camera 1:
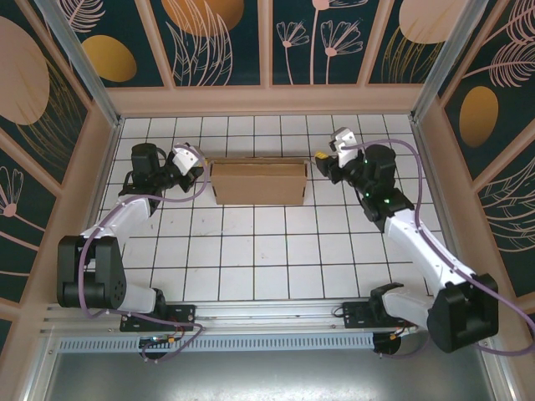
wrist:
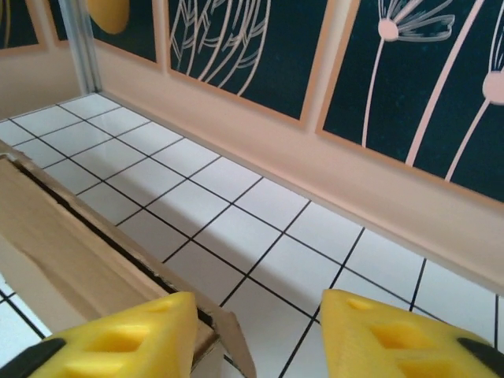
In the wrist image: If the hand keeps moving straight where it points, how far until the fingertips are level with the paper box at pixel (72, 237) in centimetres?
12.8 cm
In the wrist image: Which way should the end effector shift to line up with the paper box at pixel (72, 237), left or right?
left
